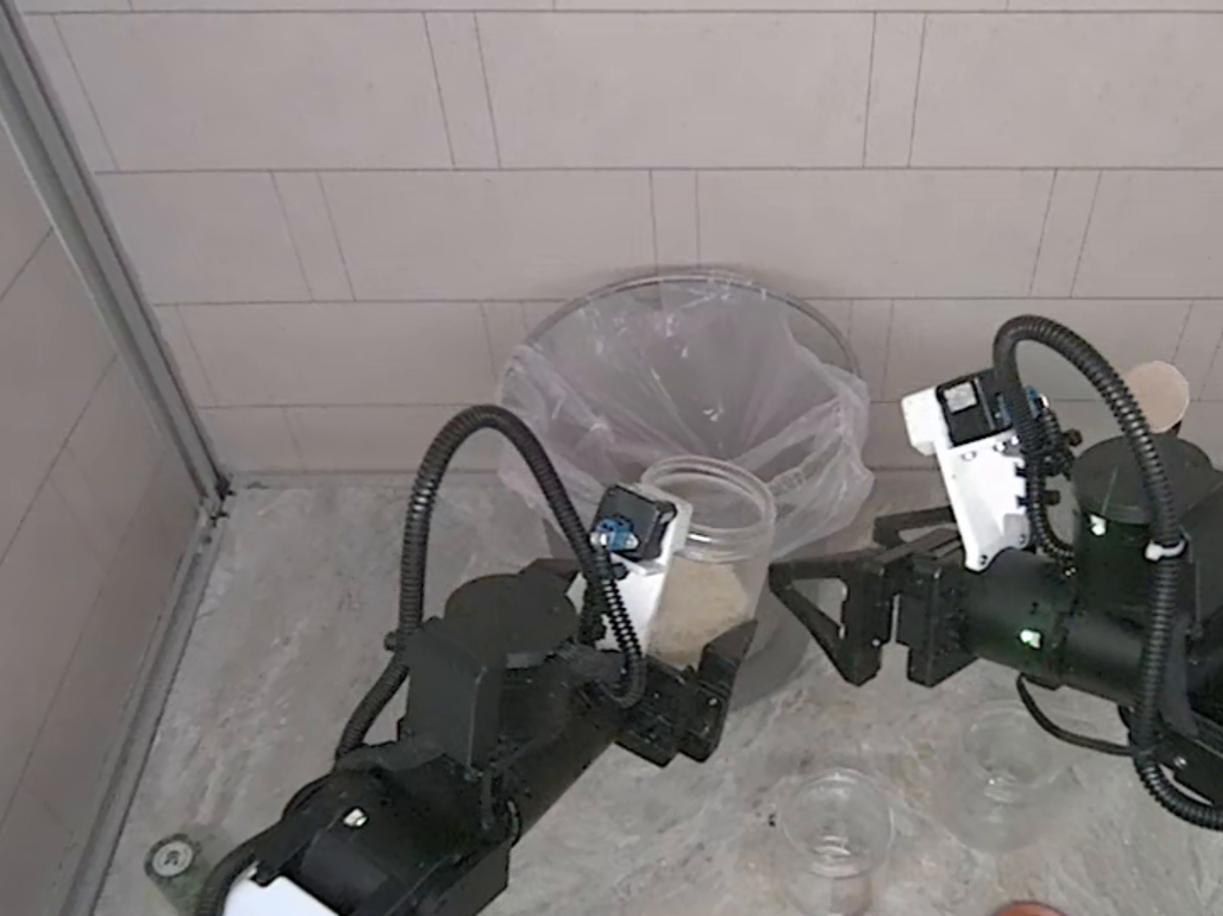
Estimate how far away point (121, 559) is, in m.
1.098
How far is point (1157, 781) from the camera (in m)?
0.515
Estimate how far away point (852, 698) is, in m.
1.064
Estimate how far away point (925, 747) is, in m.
1.033
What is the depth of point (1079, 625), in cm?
56.6
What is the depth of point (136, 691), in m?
1.114
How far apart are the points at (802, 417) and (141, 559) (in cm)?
60.9
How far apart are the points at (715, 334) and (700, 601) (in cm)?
34.1
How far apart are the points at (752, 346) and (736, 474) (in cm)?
30.5
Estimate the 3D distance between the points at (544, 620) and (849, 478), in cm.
37.0
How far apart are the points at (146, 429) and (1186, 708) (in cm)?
100.7
